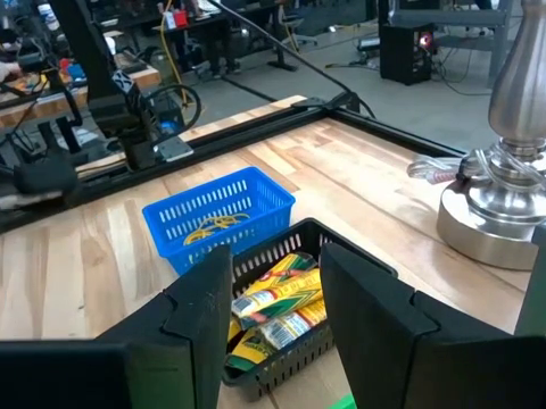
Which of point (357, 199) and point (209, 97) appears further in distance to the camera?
point (209, 97)

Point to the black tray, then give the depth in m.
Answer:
[314,334], 0.276 m

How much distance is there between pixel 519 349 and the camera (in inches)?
1.55

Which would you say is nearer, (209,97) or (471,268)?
(471,268)

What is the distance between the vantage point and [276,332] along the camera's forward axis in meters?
0.285

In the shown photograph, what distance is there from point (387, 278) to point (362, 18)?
570.1 cm

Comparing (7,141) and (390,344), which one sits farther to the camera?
(7,141)

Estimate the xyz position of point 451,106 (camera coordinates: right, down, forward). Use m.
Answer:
(1.276, -0.709, 2.750)

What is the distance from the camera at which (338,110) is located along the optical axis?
28.65 inches

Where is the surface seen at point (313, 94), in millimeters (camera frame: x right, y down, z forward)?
(344, -951, 3246)

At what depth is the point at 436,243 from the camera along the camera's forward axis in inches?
15.53

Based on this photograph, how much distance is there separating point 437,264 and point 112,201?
476mm

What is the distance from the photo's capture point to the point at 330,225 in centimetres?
44.8

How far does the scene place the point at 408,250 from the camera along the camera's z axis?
39.2cm

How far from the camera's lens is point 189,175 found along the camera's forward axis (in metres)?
0.623

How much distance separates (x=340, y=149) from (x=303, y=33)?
4.778 meters

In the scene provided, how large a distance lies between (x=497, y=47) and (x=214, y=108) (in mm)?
2311

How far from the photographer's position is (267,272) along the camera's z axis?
343 millimetres
